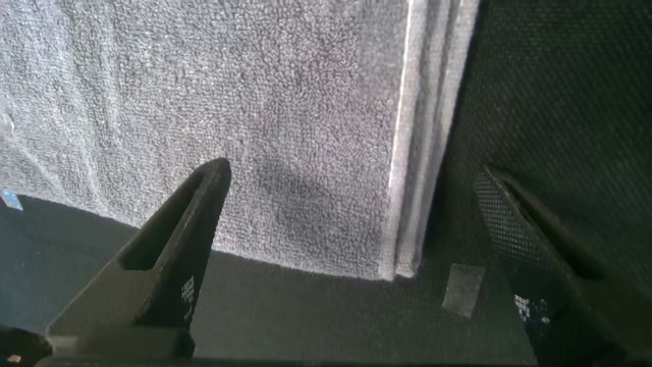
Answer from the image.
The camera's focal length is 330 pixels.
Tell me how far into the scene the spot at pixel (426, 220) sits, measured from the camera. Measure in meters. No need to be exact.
0.14
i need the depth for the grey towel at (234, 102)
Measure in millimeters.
137
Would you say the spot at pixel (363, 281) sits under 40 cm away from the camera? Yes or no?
yes
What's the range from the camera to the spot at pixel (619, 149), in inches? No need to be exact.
4
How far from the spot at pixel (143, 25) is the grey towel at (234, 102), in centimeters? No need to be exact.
5
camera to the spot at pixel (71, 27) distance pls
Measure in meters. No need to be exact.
0.15
